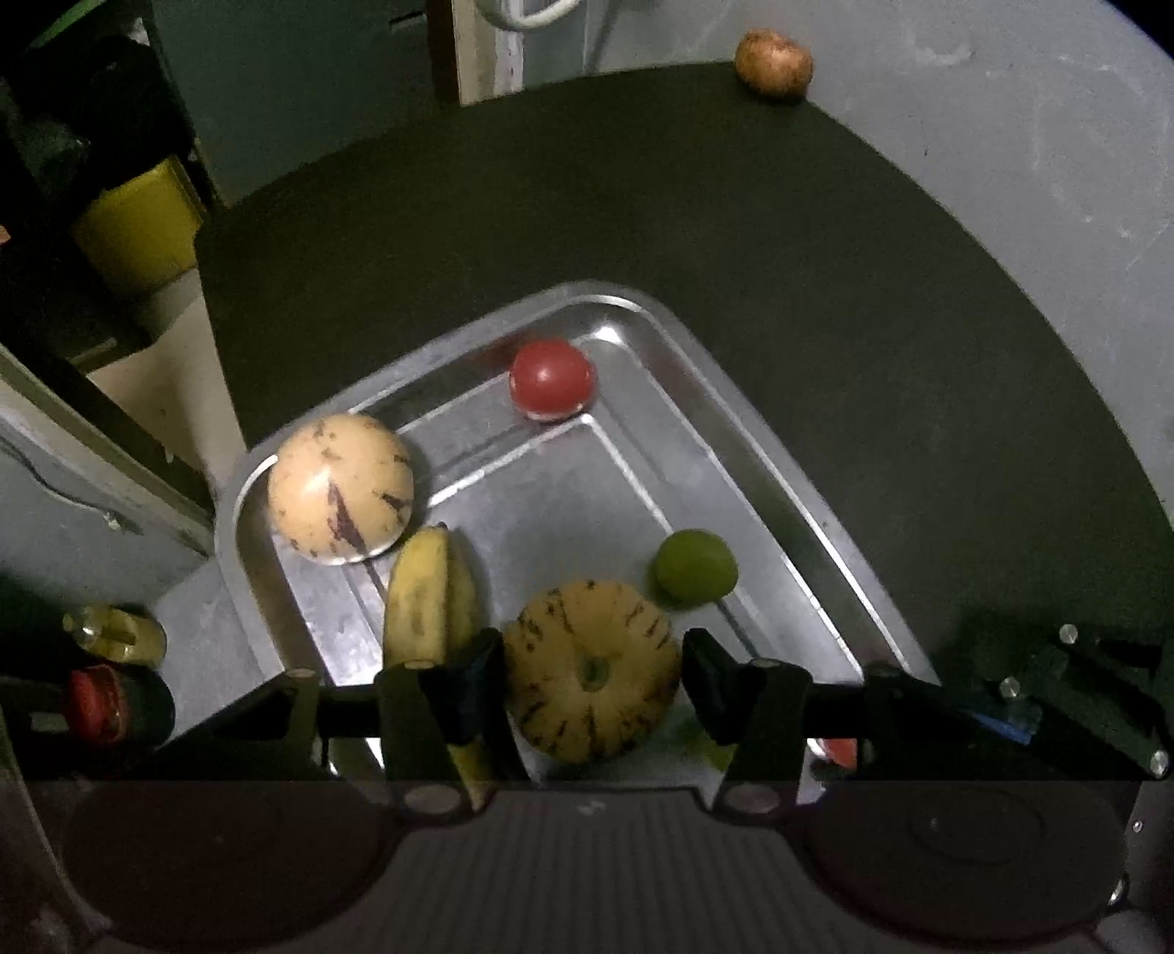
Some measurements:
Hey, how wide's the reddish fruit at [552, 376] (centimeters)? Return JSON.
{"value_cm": 3.1}

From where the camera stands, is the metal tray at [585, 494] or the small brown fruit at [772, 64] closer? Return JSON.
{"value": "metal tray"}

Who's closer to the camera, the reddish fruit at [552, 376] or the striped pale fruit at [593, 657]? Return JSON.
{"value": "striped pale fruit"}

